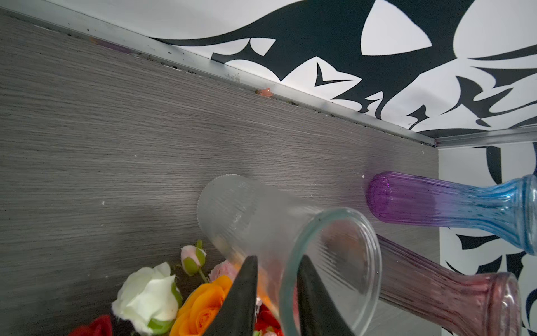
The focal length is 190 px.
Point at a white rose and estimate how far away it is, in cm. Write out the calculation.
Location: (146, 300)
Opposite edges: (130, 274), (163, 321)
Size in pixels = √((163 − 130)² + (321 − 274)²) = 57 px
Real size ≈ 5.1 cm
Distance from the camera = focal length × real size ÷ size in pixels = 190 × 5.1 ÷ 57 = 17.0 cm
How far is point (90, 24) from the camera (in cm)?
21.0
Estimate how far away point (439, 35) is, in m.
0.230
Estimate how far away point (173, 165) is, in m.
0.235
